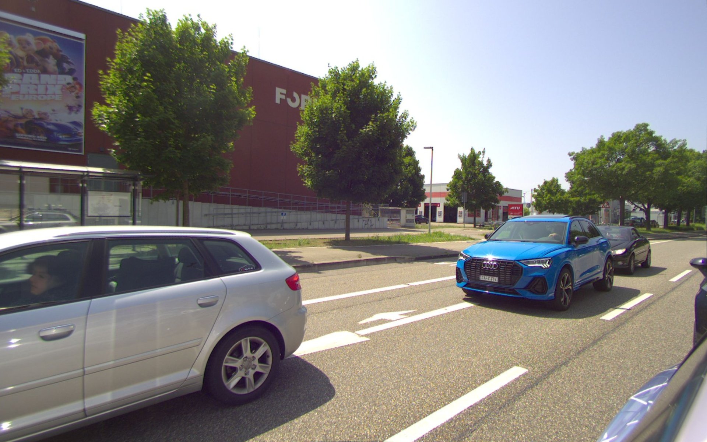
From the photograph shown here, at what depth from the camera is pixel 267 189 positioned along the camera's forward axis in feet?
90.9

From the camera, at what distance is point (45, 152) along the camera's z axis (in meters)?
19.2

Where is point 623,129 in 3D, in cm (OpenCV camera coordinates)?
(2733, -836, 3640)

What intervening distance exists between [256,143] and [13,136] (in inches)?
523

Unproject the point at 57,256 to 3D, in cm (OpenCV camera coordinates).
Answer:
(-202, 26, 254)

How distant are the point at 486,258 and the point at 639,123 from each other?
131 ft

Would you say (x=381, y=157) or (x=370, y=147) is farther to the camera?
(x=381, y=157)

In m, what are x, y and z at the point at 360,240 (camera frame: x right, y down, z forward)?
(0.56, 1.10, 17.86)

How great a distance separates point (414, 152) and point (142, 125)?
35978 mm

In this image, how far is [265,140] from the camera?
90.1ft

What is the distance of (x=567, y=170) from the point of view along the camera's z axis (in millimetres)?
41767

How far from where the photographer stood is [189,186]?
538 inches

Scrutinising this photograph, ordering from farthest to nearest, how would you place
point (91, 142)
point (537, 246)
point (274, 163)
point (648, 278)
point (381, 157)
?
point (274, 163) > point (91, 142) > point (381, 157) > point (648, 278) > point (537, 246)

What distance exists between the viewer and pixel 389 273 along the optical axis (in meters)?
10.1

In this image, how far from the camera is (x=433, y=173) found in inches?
927

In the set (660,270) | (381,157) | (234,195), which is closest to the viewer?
(660,270)

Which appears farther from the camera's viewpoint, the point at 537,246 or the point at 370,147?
the point at 370,147

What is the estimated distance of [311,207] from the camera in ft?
86.4

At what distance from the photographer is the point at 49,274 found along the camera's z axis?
250 cm

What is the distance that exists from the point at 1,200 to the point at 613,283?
943 inches

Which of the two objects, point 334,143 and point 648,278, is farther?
point 334,143

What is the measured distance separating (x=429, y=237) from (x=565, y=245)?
1416 centimetres

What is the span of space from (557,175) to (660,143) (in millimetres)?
20162
